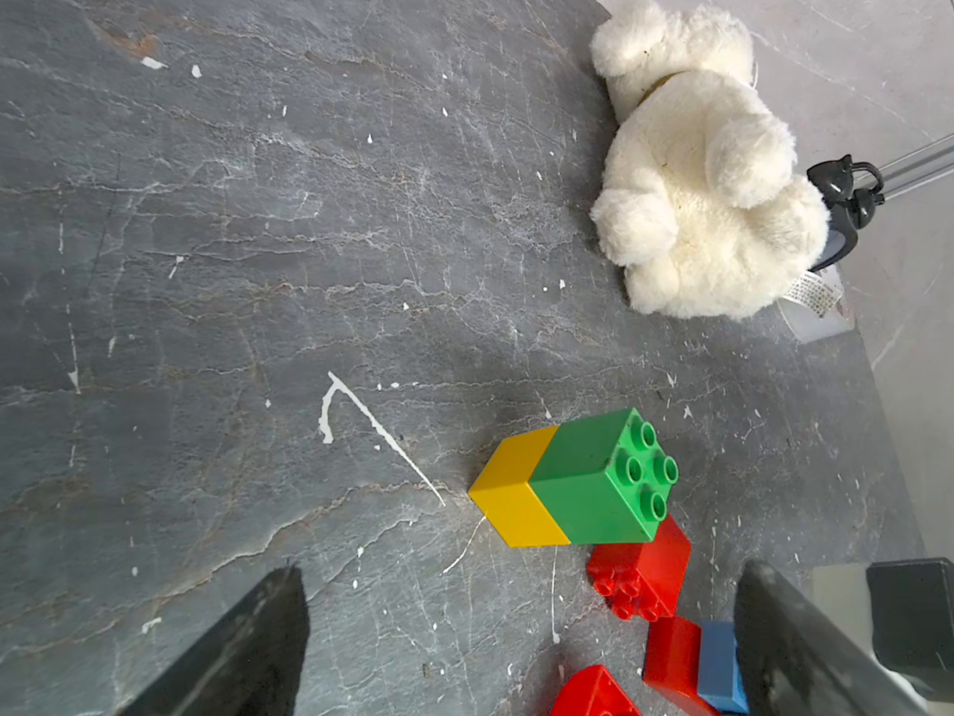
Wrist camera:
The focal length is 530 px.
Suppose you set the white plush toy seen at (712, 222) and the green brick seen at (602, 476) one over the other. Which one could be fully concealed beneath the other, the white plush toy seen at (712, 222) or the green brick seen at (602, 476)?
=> the green brick
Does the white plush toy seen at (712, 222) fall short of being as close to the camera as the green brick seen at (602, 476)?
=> yes
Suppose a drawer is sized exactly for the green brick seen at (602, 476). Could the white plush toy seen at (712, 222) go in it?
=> no
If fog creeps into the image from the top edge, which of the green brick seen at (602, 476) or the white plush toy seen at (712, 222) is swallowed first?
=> the white plush toy
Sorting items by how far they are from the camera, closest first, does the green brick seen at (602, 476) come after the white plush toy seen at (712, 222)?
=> no
